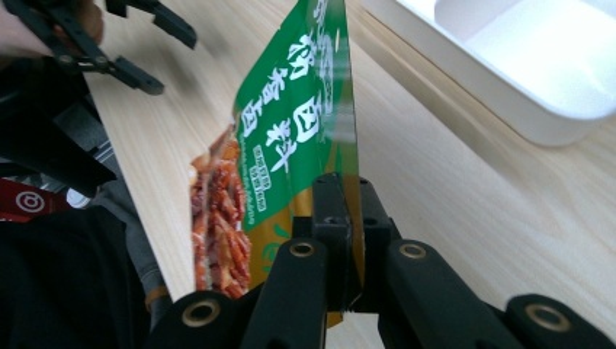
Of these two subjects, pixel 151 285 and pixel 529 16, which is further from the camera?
pixel 151 285

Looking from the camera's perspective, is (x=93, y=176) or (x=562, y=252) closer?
(x=562, y=252)

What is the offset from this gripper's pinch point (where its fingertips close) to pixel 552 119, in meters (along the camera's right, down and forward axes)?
(0.120, -0.035, 0.053)

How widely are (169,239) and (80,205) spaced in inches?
38.48

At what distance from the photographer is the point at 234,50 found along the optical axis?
32.6 cm

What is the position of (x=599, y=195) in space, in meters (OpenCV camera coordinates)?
(0.172, 0.013, 0.185)

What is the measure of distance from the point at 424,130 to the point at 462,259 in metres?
0.093

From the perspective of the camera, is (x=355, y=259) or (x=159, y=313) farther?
(x=159, y=313)

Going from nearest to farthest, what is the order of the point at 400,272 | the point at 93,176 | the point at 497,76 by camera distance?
the point at 400,272 → the point at 497,76 → the point at 93,176

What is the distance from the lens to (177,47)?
0.357m

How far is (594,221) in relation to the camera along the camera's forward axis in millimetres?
181

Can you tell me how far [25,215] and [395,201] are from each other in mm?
1256

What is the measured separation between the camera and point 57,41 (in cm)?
23.7

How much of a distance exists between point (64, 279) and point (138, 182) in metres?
0.129

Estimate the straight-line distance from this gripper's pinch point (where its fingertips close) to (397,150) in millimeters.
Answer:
135

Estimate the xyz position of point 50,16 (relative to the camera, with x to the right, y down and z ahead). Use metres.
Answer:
(-0.196, -0.120, 0.239)

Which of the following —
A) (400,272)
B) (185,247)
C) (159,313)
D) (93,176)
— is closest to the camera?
(400,272)

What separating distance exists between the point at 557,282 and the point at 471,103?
125mm

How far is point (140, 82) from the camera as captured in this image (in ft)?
0.859

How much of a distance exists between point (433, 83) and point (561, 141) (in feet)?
0.307

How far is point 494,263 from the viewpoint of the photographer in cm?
18.8

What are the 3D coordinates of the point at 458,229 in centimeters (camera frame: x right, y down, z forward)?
(9.6, 3.5, 20.1)

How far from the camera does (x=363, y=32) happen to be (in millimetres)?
282

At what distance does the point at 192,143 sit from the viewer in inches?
11.71

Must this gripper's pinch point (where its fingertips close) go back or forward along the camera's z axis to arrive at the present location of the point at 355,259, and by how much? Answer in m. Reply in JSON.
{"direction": "back", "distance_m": 0.034}

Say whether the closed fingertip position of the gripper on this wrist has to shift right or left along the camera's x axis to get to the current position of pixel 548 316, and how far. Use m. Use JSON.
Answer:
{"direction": "right", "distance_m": 0.032}

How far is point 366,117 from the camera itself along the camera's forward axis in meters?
0.250
